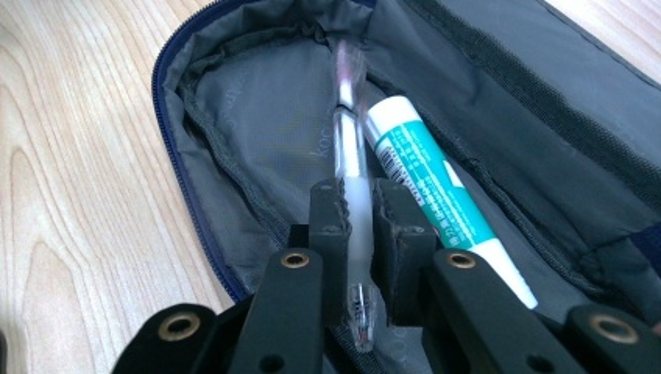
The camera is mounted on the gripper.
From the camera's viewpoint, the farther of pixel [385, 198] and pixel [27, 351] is pixel [27, 351].
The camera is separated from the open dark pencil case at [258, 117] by 16 centimeters.
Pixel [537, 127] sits 13 centimeters from the camera.
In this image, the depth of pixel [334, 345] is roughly 10 centimeters.
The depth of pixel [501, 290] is 6 centimeters.
